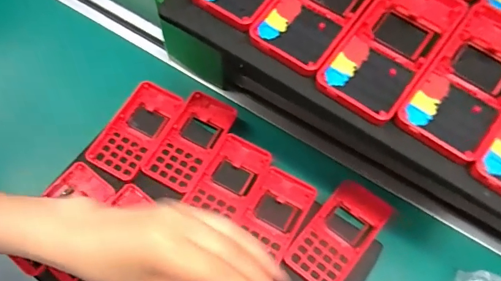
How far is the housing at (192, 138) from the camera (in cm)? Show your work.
Edge pixels: (229, 105), (165, 197)
Physical size ≈ 13.0 cm
Size in the image = √((229 - 165)² + (197 - 105)²) = 112 px
Focal length ≈ 420 px
Distance = focal length · physical size / size in the image = 420 · 13.0 / 112 = 48.8 cm
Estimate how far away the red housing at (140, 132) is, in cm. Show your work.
Edge pixels: (164, 88), (103, 172)
Physical size ≈ 12.0 cm
Size in the image = √((164 - 103)² + (172 - 88)²) = 104 px
Distance = focal length · physical size / size in the image = 420 · 12.0 / 104 = 48.5 cm
